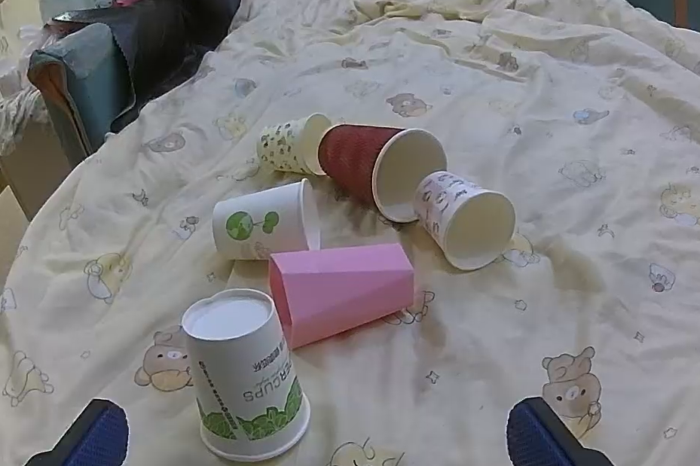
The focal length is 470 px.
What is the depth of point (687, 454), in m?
0.192
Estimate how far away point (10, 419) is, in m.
0.274
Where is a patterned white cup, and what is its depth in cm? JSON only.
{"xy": [471, 220], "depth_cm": 34.2}
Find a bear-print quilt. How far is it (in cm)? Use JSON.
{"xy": [693, 288], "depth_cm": 29.0}
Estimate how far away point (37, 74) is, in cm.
55.3
